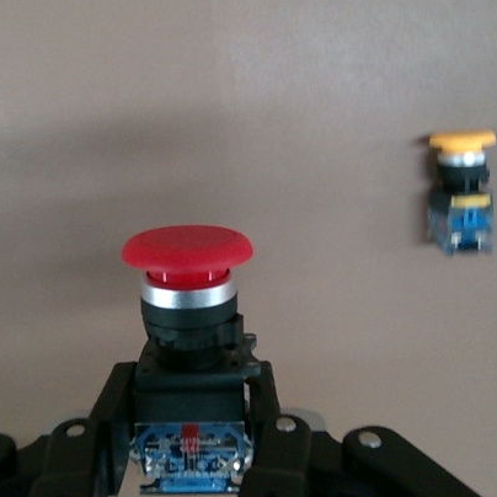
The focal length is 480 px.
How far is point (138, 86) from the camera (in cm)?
32.4
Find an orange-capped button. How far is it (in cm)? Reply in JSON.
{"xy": [461, 191], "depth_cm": 30.3}
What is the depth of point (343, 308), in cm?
35.5
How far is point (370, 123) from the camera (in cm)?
32.2
